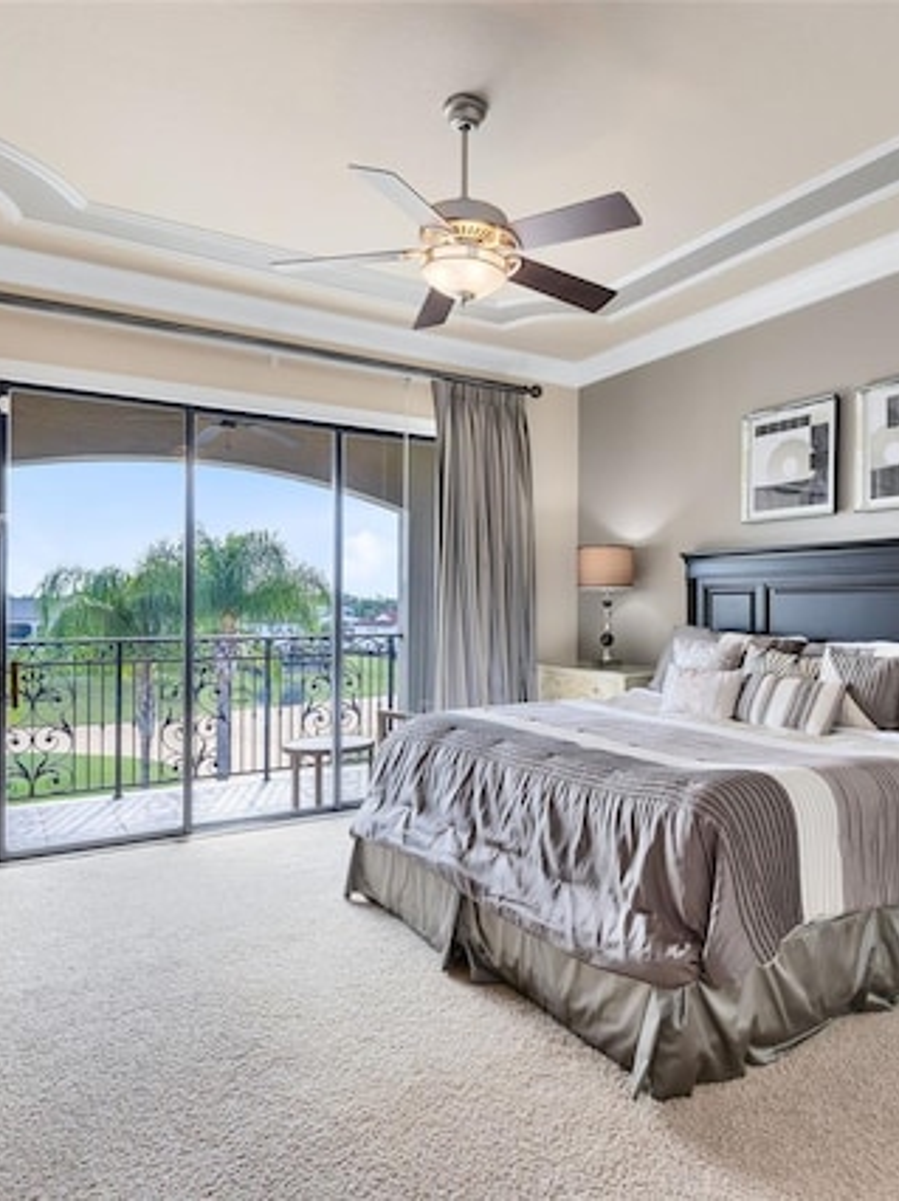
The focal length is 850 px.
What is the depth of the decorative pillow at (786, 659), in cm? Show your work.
Edges: (744, 658), (820, 662)
Real size ≈ 35.1 cm
Size in pixels = √((820 − 744)² + (662 − 658)²) = 76 px
Depth = focal length × real size ÷ size in pixels = 850 × 35.1 ÷ 76 = 392.6 cm
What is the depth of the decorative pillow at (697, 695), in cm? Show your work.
Edges: (660, 696), (739, 696)
Real size ≈ 35.6 cm
Size in pixels = 739 − 660 = 79 px
Depth = focal length × real size ÷ size in pixels = 850 × 35.6 ÷ 79 = 383.0 cm
